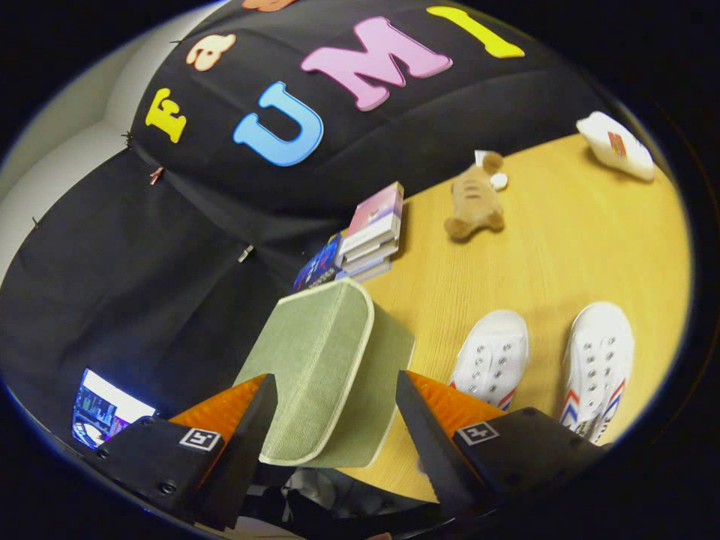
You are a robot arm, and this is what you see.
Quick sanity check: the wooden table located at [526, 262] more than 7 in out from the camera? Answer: Yes
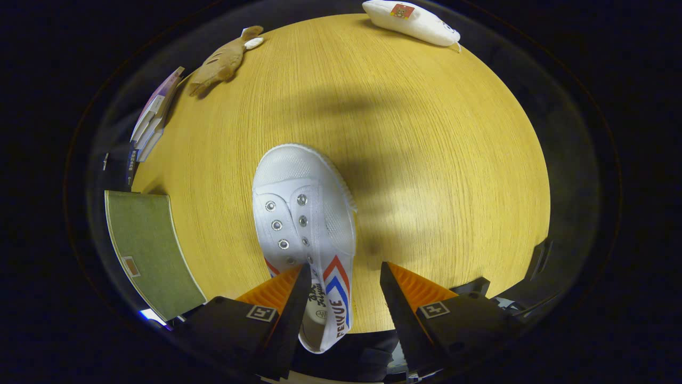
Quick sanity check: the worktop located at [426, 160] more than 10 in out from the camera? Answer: No
